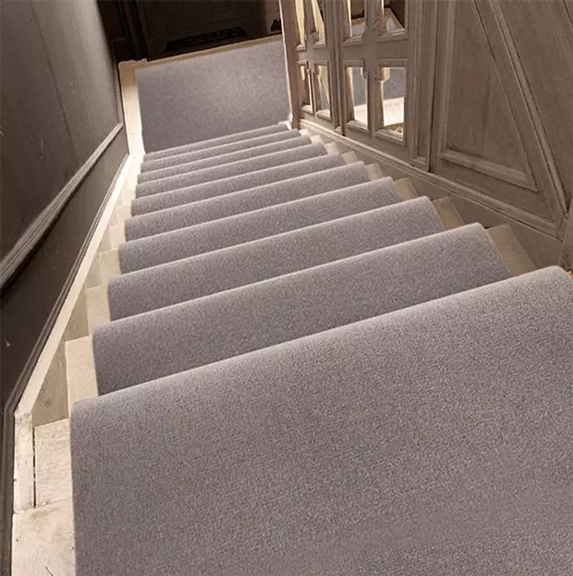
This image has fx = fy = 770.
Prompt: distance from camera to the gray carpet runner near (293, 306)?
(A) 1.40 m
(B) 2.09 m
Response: (A) 1.40 m

